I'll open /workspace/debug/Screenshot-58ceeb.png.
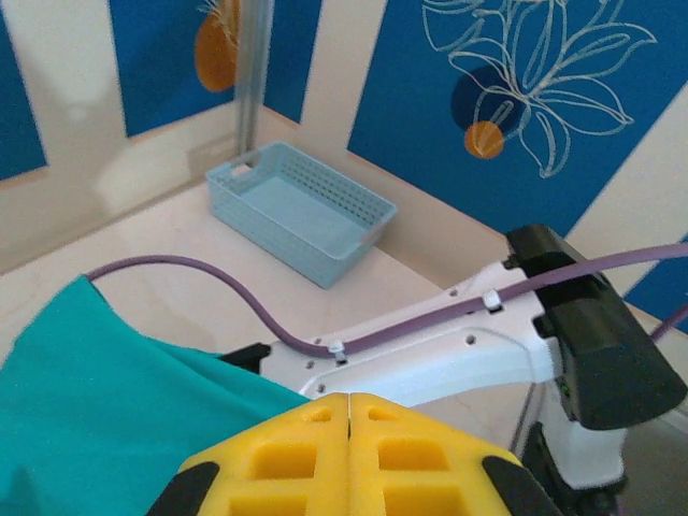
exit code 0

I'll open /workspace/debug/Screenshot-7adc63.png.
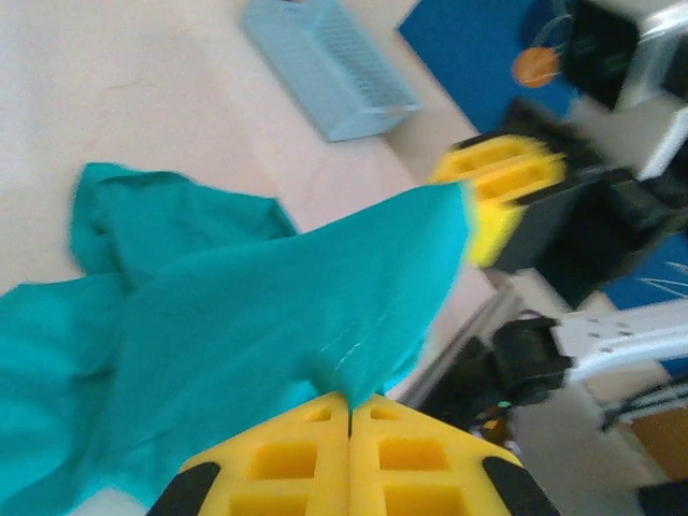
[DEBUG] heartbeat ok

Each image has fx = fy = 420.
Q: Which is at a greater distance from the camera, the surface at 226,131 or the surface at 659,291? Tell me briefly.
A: The surface at 659,291 lies farther out.
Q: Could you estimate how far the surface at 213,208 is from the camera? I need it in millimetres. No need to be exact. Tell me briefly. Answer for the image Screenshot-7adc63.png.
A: Depth: 430mm.
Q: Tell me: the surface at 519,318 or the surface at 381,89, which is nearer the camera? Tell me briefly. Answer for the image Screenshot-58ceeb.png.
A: The surface at 519,318 is nearer the lens.
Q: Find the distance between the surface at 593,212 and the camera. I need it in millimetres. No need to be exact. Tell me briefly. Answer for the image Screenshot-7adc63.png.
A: I'd say 197mm.
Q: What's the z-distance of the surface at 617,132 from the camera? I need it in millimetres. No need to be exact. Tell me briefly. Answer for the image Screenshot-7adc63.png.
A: The surface at 617,132 sits about 195mm away.
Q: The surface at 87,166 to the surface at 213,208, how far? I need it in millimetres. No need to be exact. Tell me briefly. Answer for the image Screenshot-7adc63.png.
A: That's roughly 115mm.
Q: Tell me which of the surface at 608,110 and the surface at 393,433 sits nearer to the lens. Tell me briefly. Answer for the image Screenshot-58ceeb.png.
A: That would be the surface at 393,433.
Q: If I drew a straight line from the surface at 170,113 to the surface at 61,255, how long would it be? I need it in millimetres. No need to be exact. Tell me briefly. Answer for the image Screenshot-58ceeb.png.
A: That's roughly 290mm.
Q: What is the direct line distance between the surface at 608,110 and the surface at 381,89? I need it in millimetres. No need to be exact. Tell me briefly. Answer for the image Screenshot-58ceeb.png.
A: Around 344mm.
